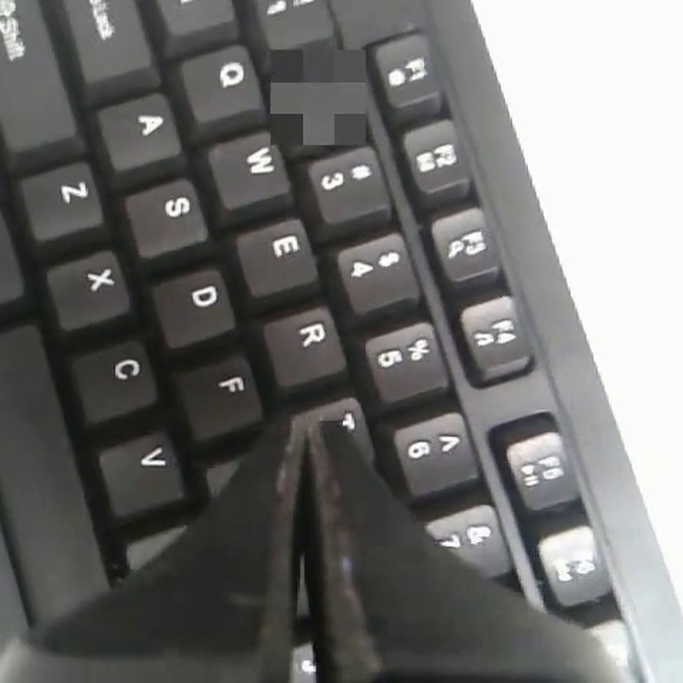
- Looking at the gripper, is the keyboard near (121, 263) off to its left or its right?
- From the hand's current position, the keyboard near (121, 263) is to the left.
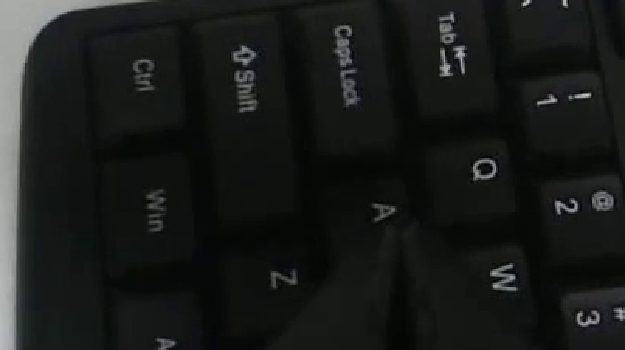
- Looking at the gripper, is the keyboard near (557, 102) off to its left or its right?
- From the hand's current position, the keyboard near (557, 102) is to the right.
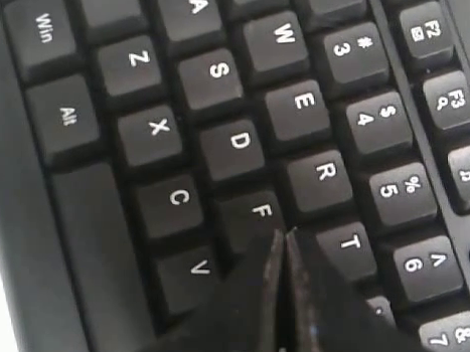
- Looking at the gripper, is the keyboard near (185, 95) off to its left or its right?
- From the hand's current position, the keyboard near (185, 95) is to the left.
